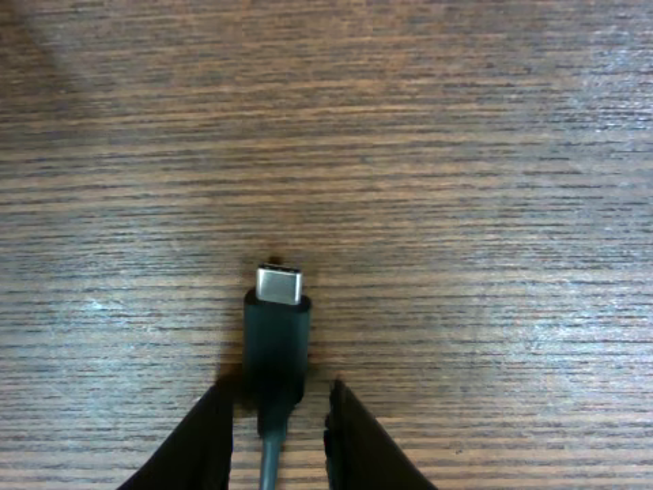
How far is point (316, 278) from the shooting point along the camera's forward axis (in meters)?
0.082

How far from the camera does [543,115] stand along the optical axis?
73 millimetres

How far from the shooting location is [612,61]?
0.231 feet

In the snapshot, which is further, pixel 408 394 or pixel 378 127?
pixel 408 394

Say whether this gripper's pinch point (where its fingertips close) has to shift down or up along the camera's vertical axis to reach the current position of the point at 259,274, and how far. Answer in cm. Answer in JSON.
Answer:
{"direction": "up", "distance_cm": 2.9}

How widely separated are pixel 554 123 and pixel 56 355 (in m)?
0.102

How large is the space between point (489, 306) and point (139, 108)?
72mm

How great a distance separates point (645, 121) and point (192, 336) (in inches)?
3.40

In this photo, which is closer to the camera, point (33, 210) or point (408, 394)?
point (33, 210)

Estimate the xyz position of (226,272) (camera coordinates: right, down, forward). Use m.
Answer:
(-0.019, 0.005, 0.081)

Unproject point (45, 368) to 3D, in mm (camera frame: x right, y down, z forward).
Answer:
(-59, 26, 87)

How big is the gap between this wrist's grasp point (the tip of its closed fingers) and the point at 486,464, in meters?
0.051

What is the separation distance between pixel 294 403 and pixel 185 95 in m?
0.063

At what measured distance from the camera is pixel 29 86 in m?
0.065

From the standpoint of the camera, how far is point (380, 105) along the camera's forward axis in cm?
7.0

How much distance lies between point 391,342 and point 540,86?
52mm

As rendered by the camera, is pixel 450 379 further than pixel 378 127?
Yes

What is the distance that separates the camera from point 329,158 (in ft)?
0.240

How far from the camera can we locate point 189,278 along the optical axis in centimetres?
8.1

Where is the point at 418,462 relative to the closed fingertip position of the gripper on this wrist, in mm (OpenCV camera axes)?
(31, 16, 10)

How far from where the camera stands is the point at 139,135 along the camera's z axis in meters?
0.069

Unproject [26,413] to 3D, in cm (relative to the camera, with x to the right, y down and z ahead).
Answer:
(-6.7, 3.8, 9.2)

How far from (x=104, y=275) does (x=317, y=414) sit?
0.054 meters

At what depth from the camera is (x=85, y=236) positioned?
0.076 meters

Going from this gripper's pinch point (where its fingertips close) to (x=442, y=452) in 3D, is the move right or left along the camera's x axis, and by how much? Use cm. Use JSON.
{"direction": "right", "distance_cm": 3.6}
